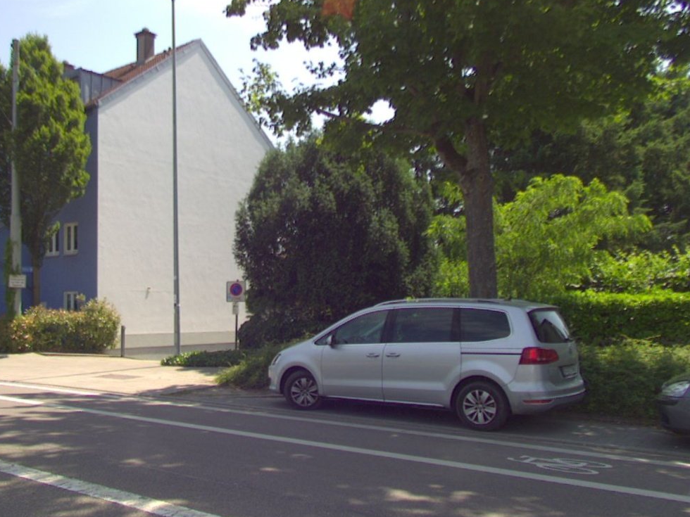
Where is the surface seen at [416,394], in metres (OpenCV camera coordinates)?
(0.96, 1.83, 9.98)

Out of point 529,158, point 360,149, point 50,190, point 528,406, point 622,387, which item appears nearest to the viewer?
point 528,406

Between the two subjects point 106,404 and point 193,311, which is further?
point 193,311

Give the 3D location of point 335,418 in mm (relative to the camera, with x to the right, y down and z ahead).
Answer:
(-149, 2336, 10621)

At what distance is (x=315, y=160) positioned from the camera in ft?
63.7

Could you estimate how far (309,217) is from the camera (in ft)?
58.6

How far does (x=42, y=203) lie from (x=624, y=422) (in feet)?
64.7

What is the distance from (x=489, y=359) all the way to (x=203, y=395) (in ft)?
18.9

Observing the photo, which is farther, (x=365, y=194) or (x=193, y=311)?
(x=193, y=311)

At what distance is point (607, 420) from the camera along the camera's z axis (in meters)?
10.7

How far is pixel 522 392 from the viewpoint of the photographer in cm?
928

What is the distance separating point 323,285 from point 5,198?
12685mm

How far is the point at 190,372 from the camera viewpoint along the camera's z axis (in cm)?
1673

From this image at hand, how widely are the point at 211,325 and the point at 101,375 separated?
14.8m

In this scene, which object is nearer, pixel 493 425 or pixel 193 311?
pixel 493 425

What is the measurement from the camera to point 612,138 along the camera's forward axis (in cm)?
2834

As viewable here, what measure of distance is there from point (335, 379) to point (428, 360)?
155 centimetres

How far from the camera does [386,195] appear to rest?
18.9m

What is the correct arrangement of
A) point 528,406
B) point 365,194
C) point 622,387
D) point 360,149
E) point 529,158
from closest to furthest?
point 528,406
point 622,387
point 360,149
point 365,194
point 529,158

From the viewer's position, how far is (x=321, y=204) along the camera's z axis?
58.7 ft

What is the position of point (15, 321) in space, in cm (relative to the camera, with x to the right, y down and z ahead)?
(-1119, 208, 2239)

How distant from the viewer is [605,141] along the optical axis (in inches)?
1112

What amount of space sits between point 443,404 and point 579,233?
8337mm
